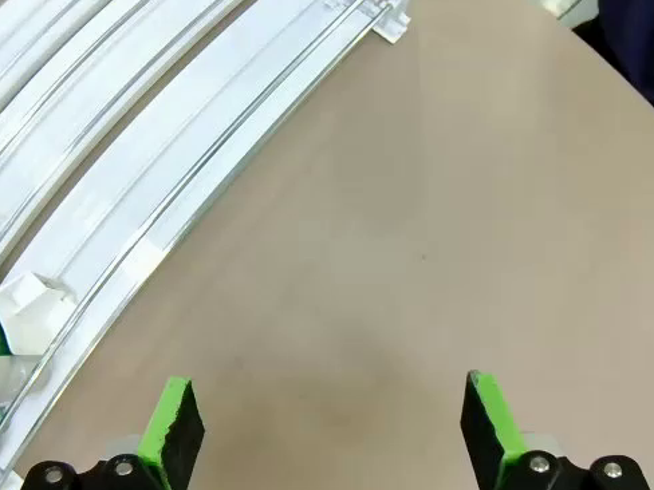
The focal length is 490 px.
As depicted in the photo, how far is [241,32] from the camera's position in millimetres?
268

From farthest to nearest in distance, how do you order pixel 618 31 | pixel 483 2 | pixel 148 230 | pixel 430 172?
1. pixel 618 31
2. pixel 483 2
3. pixel 430 172
4. pixel 148 230

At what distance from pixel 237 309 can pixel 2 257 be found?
0.137m

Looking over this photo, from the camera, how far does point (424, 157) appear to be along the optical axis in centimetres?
27.8

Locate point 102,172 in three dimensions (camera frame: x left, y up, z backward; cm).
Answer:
(12.2, 3.9, -24.4)

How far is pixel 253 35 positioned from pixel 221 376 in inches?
7.64

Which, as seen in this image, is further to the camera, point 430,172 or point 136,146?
point 430,172

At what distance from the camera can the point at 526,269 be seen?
0.275 m

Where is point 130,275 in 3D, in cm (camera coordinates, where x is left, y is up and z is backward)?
(10.1, -1.6, -23.7)

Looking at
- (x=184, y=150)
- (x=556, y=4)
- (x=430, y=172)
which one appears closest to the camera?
(x=184, y=150)

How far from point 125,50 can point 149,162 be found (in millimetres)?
76

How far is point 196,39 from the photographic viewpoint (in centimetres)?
26.5

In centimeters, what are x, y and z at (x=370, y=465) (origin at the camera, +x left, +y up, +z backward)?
(-2.3, -11.9, -24.4)

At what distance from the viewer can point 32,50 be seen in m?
0.250

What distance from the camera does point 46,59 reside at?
250mm

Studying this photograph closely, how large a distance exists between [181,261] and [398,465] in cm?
16.0

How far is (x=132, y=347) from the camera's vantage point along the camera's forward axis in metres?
0.236

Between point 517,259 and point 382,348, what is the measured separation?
9.9 centimetres

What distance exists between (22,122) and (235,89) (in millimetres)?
128

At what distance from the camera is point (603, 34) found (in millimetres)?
612

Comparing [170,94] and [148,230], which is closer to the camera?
[148,230]

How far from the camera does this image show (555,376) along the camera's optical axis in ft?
0.875

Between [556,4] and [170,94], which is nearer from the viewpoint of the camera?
[170,94]
